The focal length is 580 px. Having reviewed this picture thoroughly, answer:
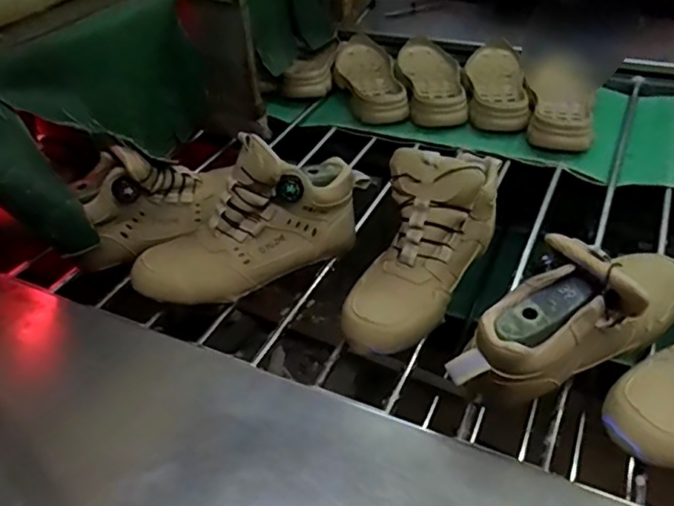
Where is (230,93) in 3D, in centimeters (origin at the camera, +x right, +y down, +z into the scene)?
(-15.2, -23.0, 83.2)

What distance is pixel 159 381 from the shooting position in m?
0.536

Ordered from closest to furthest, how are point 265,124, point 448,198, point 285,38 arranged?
point 448,198, point 265,124, point 285,38

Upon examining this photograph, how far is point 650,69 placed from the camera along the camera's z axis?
995mm

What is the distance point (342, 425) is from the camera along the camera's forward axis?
481 millimetres

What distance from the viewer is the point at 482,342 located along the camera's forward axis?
46.1cm

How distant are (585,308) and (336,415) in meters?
0.220

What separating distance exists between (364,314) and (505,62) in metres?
0.665

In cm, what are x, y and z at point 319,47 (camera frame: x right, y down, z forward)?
(-3.4, -39.1, 110.5)

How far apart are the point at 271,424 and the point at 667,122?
2.502 feet

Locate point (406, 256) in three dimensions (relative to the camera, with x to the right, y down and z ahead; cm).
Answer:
(7.0, 0.3, 57.9)

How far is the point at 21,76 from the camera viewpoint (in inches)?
23.76

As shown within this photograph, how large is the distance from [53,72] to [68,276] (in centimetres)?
23.2

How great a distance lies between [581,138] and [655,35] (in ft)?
1.795

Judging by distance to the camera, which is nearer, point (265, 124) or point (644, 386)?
point (644, 386)

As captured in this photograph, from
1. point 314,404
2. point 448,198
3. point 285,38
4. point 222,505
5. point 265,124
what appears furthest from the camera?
point 285,38

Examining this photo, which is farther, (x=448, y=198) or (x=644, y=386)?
(x=448, y=198)

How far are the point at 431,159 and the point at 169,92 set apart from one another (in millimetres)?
402

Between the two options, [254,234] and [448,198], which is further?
[254,234]

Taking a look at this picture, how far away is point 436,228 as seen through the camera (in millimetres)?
573

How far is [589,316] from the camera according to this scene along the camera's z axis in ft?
1.484

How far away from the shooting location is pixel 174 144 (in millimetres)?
827

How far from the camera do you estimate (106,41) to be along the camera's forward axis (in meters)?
0.689
